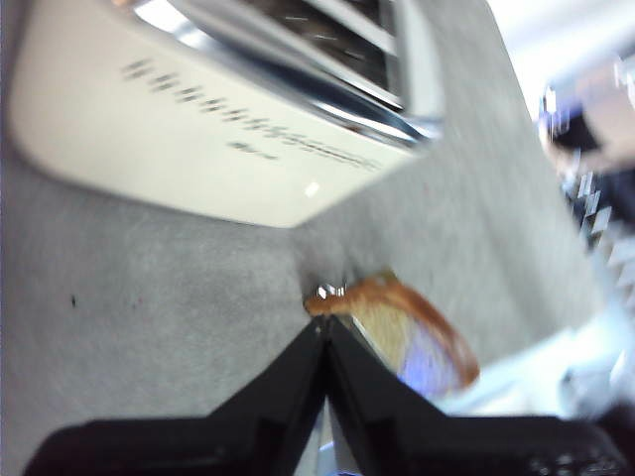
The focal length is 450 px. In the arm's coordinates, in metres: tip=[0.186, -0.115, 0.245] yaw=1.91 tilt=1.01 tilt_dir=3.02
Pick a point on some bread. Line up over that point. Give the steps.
Bread: at (411, 332)
Spot straight below the gripper: (116, 427)
Error right in the image ≈ 0.222 m
Error up in the image ≈ 0.087 m
Image right, in the arm's axes = (cos(yaw), sin(yaw)) = (cos(1.91), sin(1.91)) = (-0.333, 0.943)
Image up, in the arm's axes = (-sin(yaw), cos(yaw)) = (-0.943, -0.333)
Move = error right * image right + error up * image up = 0.222 * (-0.333, 0.943) + 0.087 * (-0.943, -0.333) = (-0.156, 0.180) m
Goal = tip + move = (0.186, -0.115) + (-0.156, 0.180) = (0.030, 0.065) m
Length of the move = sqrt((-0.156)^2 + 0.180^2) = 0.238 m
Lined up before the move (within 0.02 m)? 0.238 >= 0.02, so no
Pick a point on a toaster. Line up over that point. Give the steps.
Toaster: at (198, 128)
Spot straight below the gripper: (116, 427)
Error right in the image ≈ -0.018 m (measured in the arm's xy plane; from this camera angle, the point appears right of the landing spot)
Error up in the image ≈ 0.140 m
Image right, in the arm's axes = (cos(yaw), sin(yaw)) = (cos(1.91), sin(1.91)) = (-0.333, 0.943)
Image up, in the arm's axes = (-sin(yaw), cos(yaw)) = (-0.943, -0.333)
Move = error right * image right + error up * image up = -0.018 * (-0.333, 0.943) + 0.140 * (-0.943, -0.333) = (-0.126, -0.064) m
Goal = tip + move = (0.186, -0.115) + (-0.126, -0.064) = (0.060, -0.179) m
Length of the move = sqrt((-0.126)^2 + (-0.064)^2) = 0.141 m
Lined up before the move (within 0.02 m)? 0.141 >= 0.02, so no
